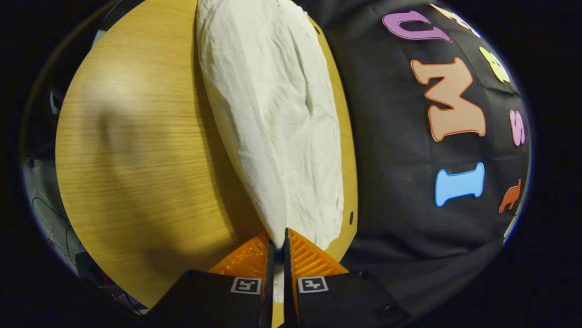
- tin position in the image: not in the image
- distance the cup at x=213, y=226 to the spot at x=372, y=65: no cup in view
